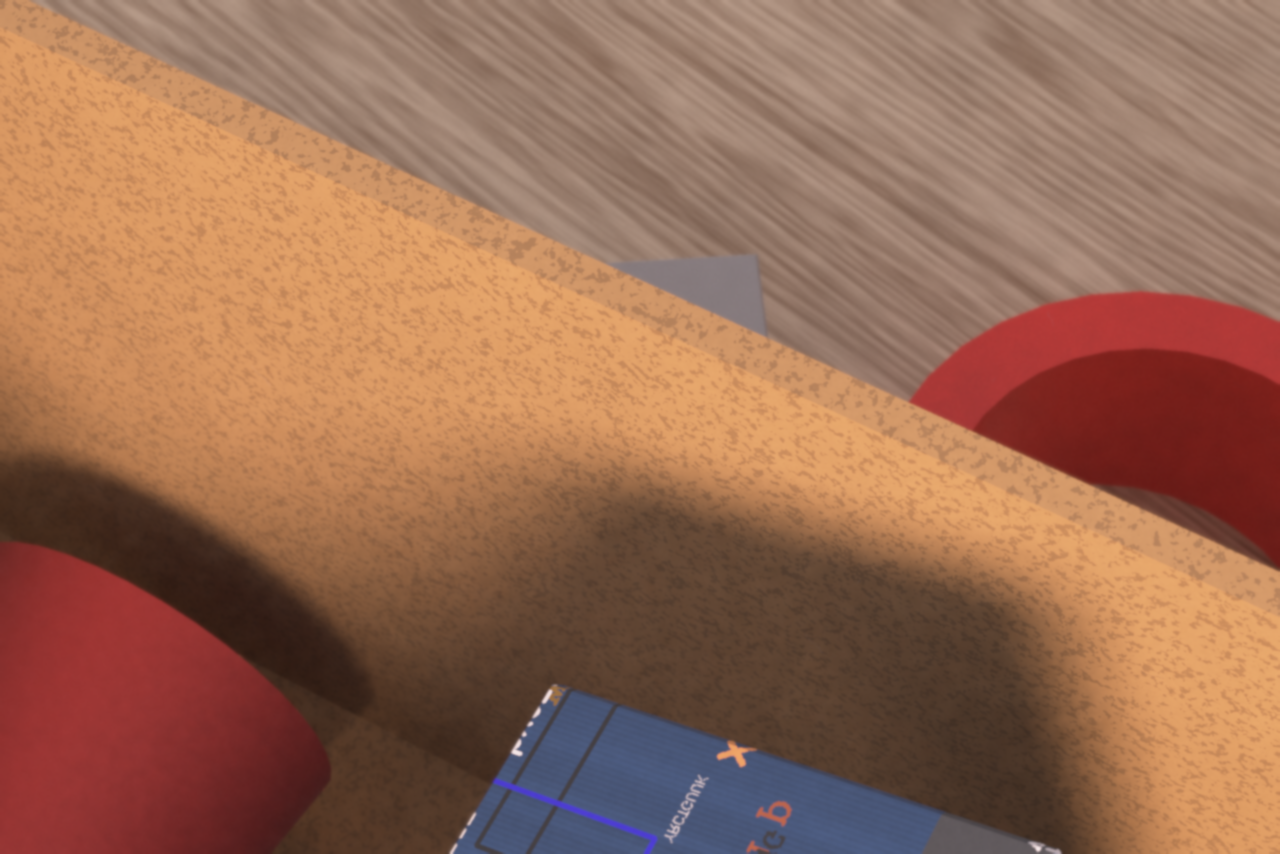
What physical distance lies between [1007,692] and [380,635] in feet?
0.417

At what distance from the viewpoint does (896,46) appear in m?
0.527

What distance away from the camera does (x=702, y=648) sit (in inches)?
13.84

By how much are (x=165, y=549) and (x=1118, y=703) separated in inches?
7.24

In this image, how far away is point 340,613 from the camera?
0.410 m

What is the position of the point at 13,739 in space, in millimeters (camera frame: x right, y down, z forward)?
(-92, 46, 373)

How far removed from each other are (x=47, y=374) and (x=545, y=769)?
14.9cm

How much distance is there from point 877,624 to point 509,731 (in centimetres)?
11.0

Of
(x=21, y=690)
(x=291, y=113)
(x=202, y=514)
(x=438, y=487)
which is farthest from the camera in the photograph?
(x=291, y=113)

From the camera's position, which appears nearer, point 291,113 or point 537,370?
point 537,370

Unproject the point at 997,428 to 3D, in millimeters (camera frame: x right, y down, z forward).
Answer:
(62, 0, 439)

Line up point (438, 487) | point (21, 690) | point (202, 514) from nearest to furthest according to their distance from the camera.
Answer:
point (438, 487), point (21, 690), point (202, 514)

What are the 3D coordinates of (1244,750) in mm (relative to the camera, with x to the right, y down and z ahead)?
(71, 38, 299)

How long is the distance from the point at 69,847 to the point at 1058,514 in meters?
0.167

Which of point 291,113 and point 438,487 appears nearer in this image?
point 438,487

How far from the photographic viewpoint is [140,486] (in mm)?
409

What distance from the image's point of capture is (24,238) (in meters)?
0.355

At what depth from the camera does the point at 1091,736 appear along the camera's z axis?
31.5 centimetres

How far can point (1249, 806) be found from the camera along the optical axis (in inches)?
12.17

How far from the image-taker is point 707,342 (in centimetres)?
28.8

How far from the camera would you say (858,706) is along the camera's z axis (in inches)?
13.44

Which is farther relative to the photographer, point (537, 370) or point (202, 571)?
point (202, 571)

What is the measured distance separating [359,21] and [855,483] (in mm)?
264
